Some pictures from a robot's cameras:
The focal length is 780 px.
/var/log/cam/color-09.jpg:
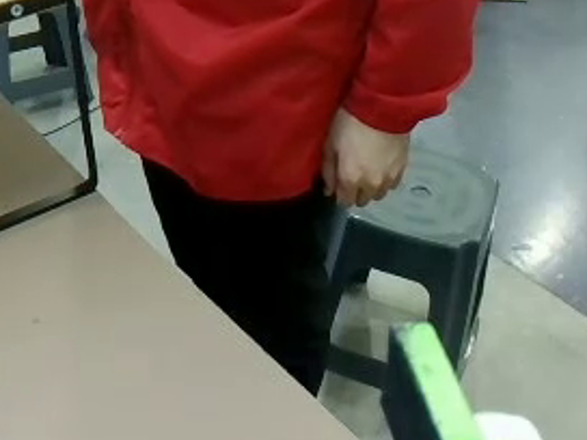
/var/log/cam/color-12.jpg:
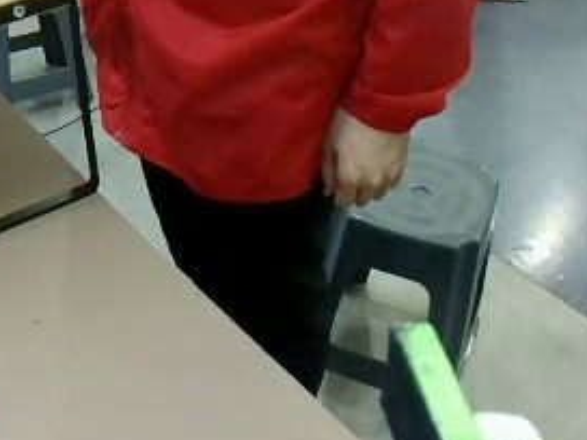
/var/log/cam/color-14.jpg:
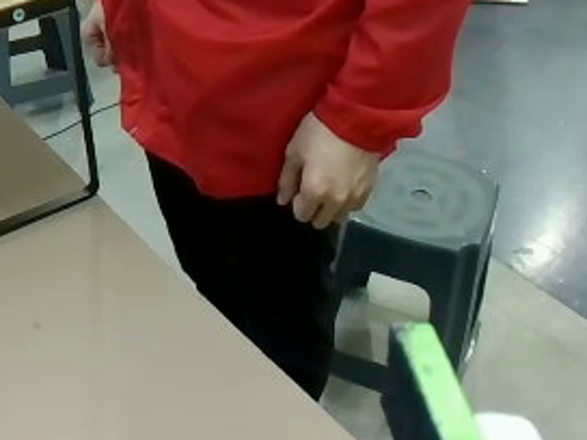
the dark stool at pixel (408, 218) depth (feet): 4.2
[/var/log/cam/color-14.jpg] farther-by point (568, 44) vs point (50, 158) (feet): 7.2
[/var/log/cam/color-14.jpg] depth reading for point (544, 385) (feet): 5.1
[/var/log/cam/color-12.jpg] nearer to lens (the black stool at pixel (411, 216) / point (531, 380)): black stool at pixel (411, 216)
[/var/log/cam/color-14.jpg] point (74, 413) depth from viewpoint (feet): 1.3
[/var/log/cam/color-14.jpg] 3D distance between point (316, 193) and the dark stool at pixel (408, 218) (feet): 2.2
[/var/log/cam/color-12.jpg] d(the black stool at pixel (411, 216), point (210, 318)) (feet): 2.8
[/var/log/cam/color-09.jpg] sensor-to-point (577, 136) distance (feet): 7.5
